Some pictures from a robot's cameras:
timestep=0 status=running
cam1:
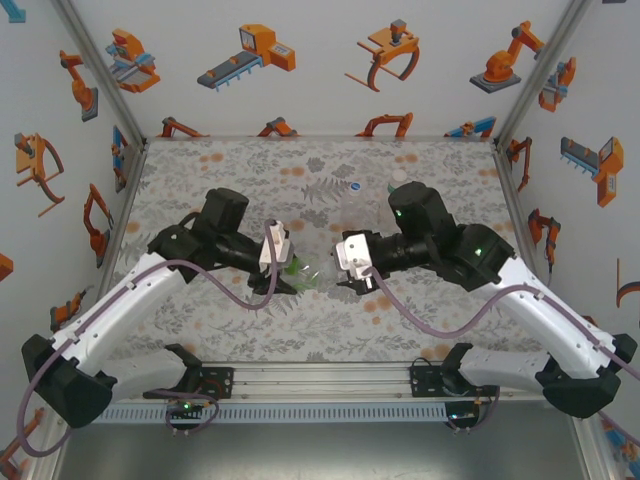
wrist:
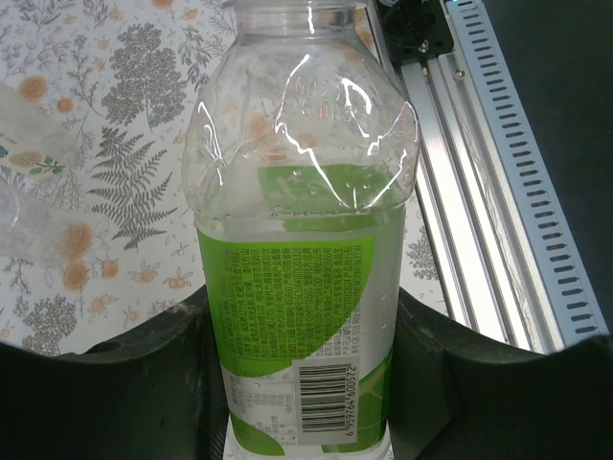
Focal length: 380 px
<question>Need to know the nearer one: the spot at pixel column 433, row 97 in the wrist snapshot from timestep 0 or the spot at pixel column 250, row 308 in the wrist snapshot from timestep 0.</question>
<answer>spot at pixel column 250, row 308 in the wrist snapshot from timestep 0</answer>
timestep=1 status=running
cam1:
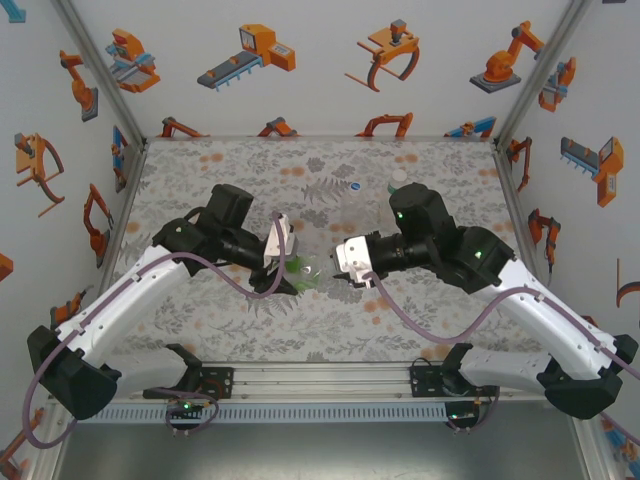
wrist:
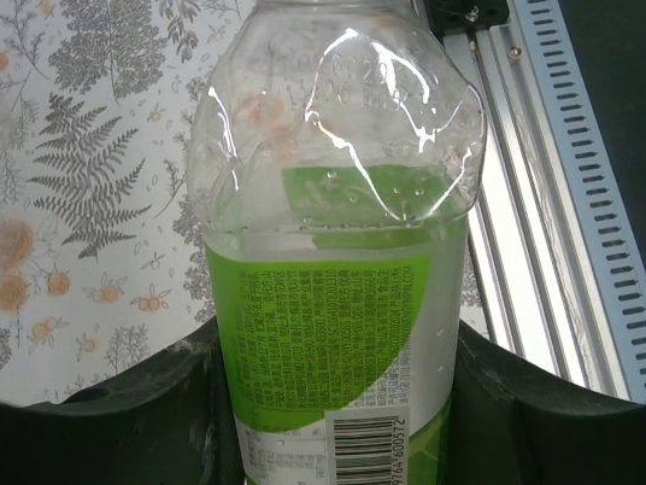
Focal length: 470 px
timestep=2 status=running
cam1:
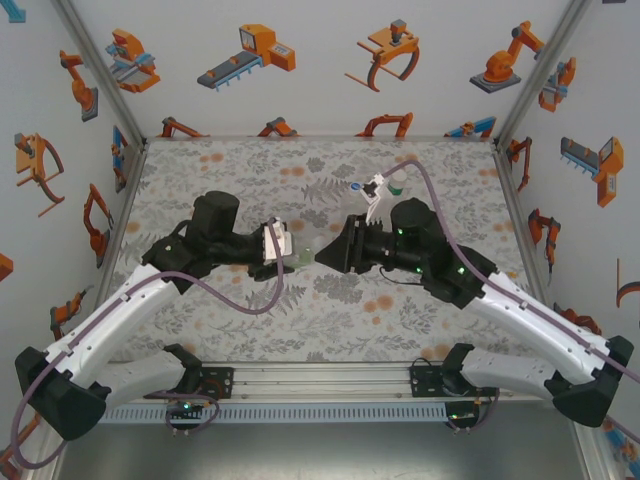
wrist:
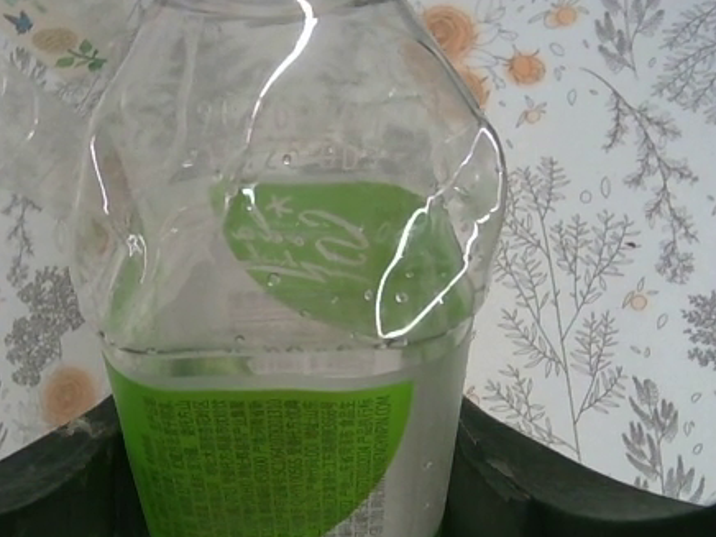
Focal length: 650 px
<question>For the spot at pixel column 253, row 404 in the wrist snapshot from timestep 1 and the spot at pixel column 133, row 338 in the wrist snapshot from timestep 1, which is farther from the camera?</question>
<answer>spot at pixel column 133, row 338 in the wrist snapshot from timestep 1</answer>
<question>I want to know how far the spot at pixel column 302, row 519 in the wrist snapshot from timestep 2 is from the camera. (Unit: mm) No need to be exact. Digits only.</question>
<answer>85</answer>
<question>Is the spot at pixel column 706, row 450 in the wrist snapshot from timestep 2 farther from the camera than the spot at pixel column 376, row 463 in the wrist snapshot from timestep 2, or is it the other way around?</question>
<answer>spot at pixel column 706, row 450 in the wrist snapshot from timestep 2</answer>
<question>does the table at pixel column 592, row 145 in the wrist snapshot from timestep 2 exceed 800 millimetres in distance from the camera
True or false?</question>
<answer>False.</answer>
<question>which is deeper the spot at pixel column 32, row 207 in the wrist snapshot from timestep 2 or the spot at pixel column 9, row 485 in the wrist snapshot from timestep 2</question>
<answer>spot at pixel column 32, row 207 in the wrist snapshot from timestep 2</answer>
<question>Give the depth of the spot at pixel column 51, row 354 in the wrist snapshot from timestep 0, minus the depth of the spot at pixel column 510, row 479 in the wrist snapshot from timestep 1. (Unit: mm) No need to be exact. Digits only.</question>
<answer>314</answer>
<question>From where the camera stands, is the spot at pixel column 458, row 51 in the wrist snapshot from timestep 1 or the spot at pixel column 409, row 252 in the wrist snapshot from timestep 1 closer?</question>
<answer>spot at pixel column 409, row 252 in the wrist snapshot from timestep 1</answer>
